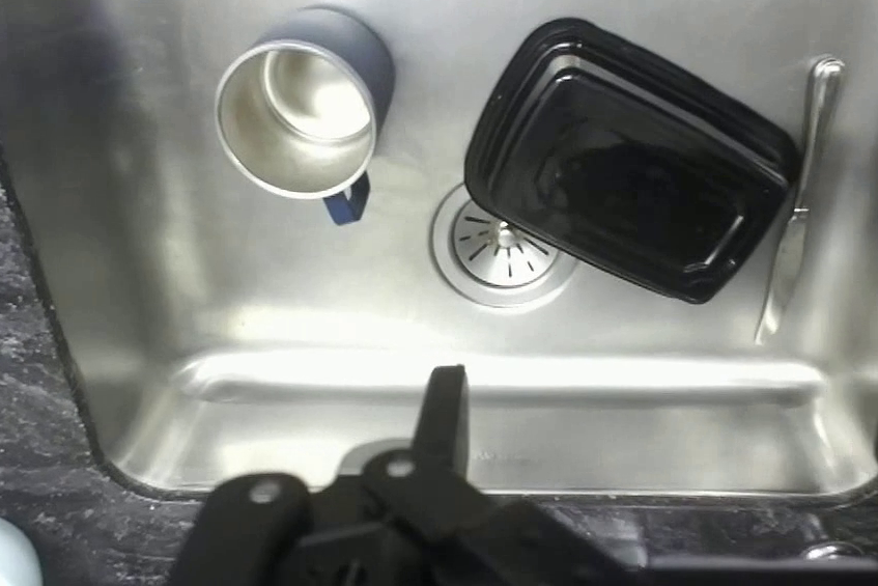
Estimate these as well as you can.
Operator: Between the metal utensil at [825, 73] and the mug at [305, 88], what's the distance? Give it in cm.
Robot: 34.4
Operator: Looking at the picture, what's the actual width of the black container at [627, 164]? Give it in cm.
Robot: 13.6
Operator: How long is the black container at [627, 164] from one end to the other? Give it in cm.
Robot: 20.4
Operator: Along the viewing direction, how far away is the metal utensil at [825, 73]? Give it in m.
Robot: 0.501
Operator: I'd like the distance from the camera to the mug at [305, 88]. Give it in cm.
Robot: 50.8
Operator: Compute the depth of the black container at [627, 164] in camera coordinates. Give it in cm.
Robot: 48.5
